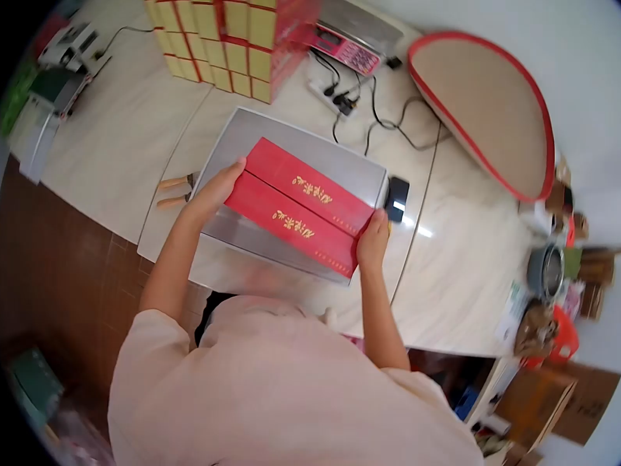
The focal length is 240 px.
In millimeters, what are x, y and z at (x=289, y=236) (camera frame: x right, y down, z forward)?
(-34, 6, 396)

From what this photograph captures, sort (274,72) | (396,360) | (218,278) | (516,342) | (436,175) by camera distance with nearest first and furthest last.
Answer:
1. (396,360)
2. (274,72)
3. (218,278)
4. (436,175)
5. (516,342)

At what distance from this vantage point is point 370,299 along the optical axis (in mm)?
389

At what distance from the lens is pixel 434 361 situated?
4.750 feet

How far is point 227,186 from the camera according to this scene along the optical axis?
359 mm

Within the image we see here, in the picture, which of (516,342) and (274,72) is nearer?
(274,72)

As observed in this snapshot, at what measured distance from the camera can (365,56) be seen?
2.062 ft

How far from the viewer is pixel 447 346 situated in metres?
0.73

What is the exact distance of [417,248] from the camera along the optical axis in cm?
71.7

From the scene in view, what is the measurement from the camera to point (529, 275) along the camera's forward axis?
0.82m

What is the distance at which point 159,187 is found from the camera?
564 mm

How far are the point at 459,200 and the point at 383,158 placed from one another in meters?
0.34

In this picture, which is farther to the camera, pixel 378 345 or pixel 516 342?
pixel 516 342

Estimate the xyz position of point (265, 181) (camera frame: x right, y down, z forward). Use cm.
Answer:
(-7.6, -8.6, 38.9)

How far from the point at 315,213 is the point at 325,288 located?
0.29m

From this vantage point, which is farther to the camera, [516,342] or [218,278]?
[516,342]

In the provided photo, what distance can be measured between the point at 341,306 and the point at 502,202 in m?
0.84

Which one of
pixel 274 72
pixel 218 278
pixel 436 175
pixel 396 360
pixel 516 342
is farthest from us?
pixel 516 342

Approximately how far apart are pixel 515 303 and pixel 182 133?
1511 millimetres

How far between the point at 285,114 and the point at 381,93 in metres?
0.35

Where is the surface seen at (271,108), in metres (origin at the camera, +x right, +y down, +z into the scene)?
(-0.125, -0.365, 0.636)

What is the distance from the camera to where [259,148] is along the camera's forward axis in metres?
0.38

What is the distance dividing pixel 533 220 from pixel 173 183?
1.45 meters
